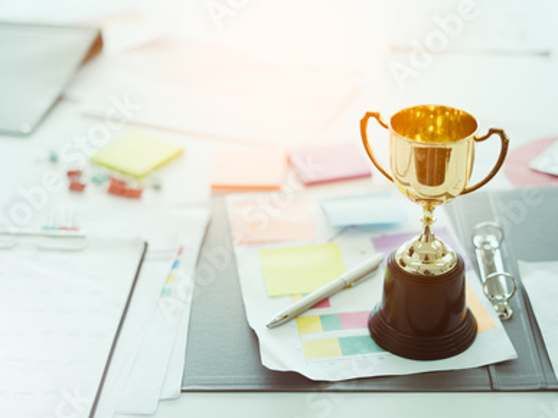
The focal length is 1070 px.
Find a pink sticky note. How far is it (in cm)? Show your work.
Position in the image: (329, 163)
Edge pixels: (291, 165), (366, 163)
Span in the image = √((366 − 291)² + (165 − 163)²) = 75 px
Real span ≈ 8.0 cm
Depth = focal length × real span ÷ span in the image = 1070 × 8.0 ÷ 75 = 114.1 cm
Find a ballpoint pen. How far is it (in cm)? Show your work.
Position in the image: (328, 290)
Edge pixels: (267, 326), (381, 258)
Span in the image = √((381 − 267)² + (326 − 258)²) = 133 px
Real span ≈ 11.8 cm
Depth = focal length × real span ÷ span in the image = 1070 × 11.8 ÷ 133 = 94.9 cm
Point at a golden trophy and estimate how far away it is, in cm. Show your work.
Position in the image: (427, 258)
Edge pixels: (421, 359), (433, 105)
Span in the image = √((433 − 421)² + (359 − 105)²) = 254 px
Real span ≈ 20.6 cm
Depth = focal length × real span ÷ span in the image = 1070 × 20.6 ÷ 254 = 86.8 cm
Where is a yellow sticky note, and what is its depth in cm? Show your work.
Position in the image: (136, 154)
Edge pixels: (93, 157), (182, 149)
Span in the image = √((182 − 93)² + (157 − 149)²) = 89 px
Real span ≈ 9.8 cm
Depth = focal length × real span ÷ span in the image = 1070 × 9.8 ÷ 89 = 117.8 cm
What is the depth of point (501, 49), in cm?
133.0
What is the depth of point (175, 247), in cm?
102.9
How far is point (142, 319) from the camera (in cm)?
94.4
